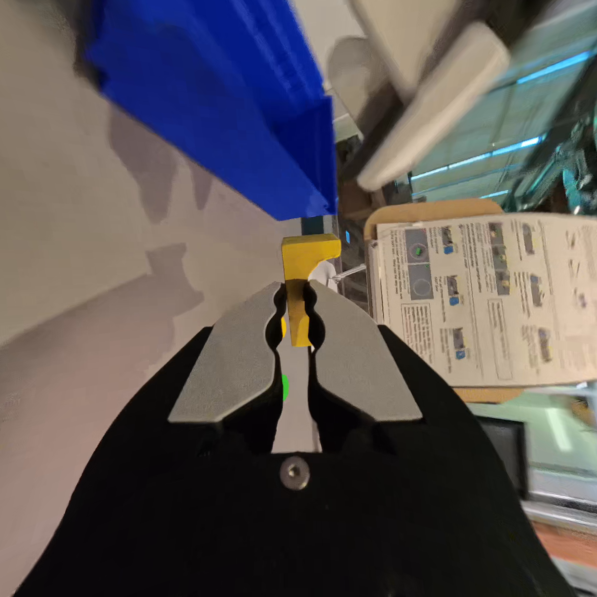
**Which is the far one, the spot at column 543, row 95 or the spot at column 323, row 66?**
the spot at column 543, row 95

**Work out how far the spot at column 159, row 418 is from the spot at column 543, row 95.**
5375 mm

**how far is it the spot at column 323, row 66 to the spot at column 111, row 284**
3561 mm

**how far away is the spot at column 98, row 284 from the spot at column 540, row 2**
262 mm

**Is it more than 30 mm from the camera to the spot at column 159, row 418? (yes/no)**
yes

**Say the depth of the spot at column 111, row 284.**
199 mm

**which one closer to camera, the spot at column 98, row 284 or the spot at column 540, row 2?**
the spot at column 540, row 2

